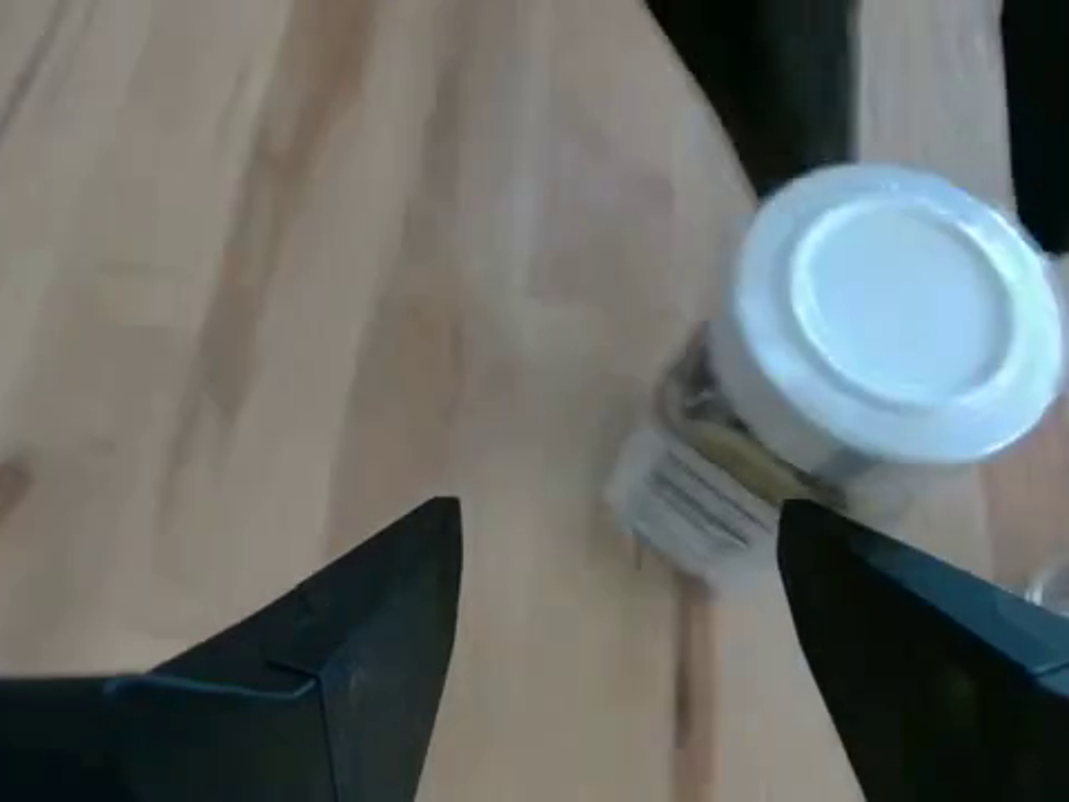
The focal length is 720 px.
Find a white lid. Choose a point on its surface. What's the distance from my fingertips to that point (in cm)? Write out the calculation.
Where the fingertips would meet: pixel (627, 529), depth ≈ 10.9 cm
White lid: pixel (891, 333), depth ≈ 9.3 cm
Ahead = object depth - fingertip depth = 9.3 - 10.9 = -1.6 cm
Right of the fingertips ≈ 3.3 cm
Down from the fingertips ≈ -2.8 cm
Total distance = √(ahead² + right² + down²) = √((-1.6)² + 3.3² + (-2.8)²) = 4.6 cm
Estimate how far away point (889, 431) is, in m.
0.090
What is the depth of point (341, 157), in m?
0.227
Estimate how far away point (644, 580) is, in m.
0.186
